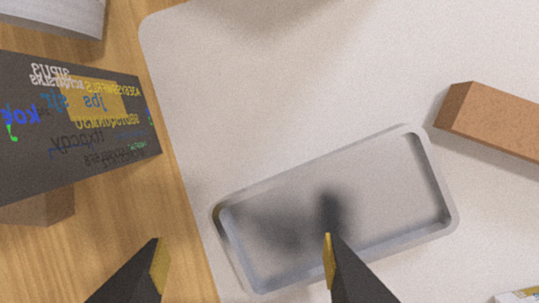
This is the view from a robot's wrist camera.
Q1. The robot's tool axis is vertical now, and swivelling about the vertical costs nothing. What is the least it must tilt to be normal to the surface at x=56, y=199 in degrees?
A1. 90

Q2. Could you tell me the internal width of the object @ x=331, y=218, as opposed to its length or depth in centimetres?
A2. 4.8

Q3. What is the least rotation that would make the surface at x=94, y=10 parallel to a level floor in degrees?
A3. 87

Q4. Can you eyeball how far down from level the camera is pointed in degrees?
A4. 81

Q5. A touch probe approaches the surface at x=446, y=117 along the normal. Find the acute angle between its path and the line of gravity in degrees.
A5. 90

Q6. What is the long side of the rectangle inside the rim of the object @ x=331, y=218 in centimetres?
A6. 10.0

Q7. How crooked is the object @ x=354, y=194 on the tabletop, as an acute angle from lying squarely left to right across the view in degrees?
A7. 24

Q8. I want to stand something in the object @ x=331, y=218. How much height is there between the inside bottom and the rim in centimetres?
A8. 0.8

